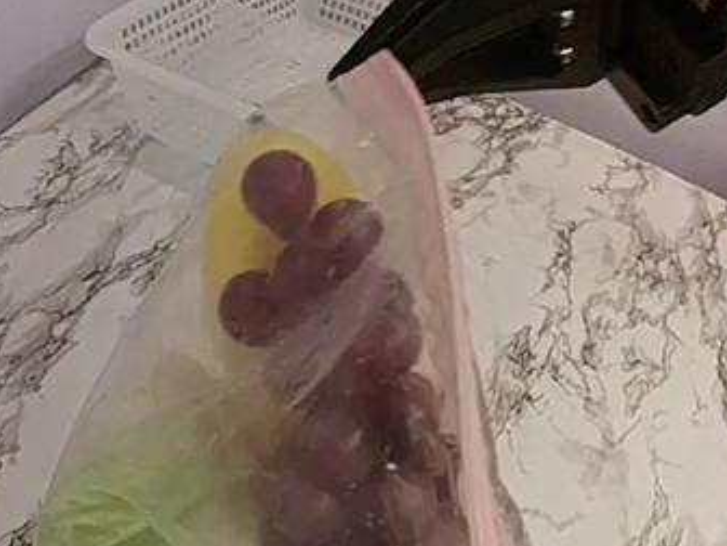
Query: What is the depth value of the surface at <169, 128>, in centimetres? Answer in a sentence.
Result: From the lens, the surface at <169, 128> is about 58.6 cm away.
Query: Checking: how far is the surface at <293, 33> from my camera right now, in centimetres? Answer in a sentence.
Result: The surface at <293, 33> sits 77.7 cm from the camera.
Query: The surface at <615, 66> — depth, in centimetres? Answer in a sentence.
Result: Measured from the camera, the surface at <615, 66> is 20.1 cm away.
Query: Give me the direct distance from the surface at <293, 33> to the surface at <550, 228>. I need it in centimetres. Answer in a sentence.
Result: The surface at <550, 228> lies at a distance from the surface at <293, 33> of about 36.3 cm.
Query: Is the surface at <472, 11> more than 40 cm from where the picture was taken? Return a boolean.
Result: False
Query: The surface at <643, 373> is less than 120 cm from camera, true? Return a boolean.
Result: True
